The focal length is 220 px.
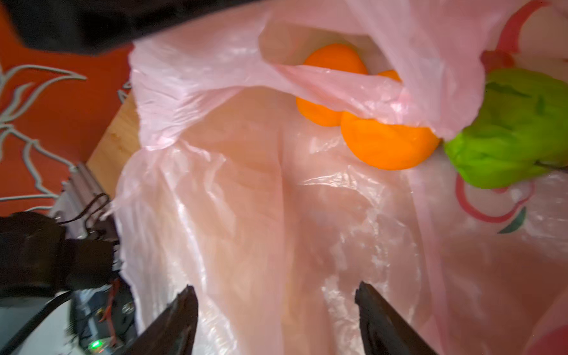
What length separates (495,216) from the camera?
0.163 meters

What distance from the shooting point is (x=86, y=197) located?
0.430m

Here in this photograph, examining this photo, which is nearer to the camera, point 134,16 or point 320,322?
point 134,16

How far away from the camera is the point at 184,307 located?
0.270 ft

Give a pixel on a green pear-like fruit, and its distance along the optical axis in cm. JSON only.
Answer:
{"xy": [527, 129], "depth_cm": 13.1}

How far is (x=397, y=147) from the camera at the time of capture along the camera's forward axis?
0.171m

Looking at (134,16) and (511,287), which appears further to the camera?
(511,287)

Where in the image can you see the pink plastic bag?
(244, 203)

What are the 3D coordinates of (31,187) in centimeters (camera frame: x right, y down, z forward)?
(-54.2, 2.0, 44.8)

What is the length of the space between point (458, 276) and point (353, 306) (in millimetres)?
80

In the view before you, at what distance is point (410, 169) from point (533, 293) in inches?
4.08

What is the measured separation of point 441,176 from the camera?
0.184 metres

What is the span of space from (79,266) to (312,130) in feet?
1.093

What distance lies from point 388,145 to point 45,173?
2.184ft

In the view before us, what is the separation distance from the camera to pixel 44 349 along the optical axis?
33.5 cm

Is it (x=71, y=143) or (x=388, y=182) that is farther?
(x=71, y=143)

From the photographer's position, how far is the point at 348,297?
0.189 metres

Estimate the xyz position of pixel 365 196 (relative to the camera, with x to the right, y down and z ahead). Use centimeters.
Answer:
(7.6, 1.7, 20.5)

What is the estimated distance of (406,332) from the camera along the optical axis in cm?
6.8
